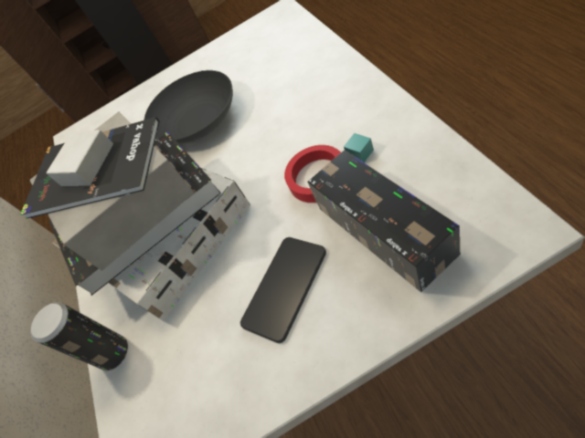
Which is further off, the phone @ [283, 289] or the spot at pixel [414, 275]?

the phone @ [283, 289]

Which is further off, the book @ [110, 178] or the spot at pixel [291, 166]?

the spot at pixel [291, 166]

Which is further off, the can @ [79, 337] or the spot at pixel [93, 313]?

the spot at pixel [93, 313]

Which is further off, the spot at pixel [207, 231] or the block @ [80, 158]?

the spot at pixel [207, 231]

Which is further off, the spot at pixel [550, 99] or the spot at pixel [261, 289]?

the spot at pixel [550, 99]

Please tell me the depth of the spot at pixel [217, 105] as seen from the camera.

approximately 90.4 centimetres

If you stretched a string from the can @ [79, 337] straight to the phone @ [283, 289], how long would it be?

approximately 27.0 centimetres

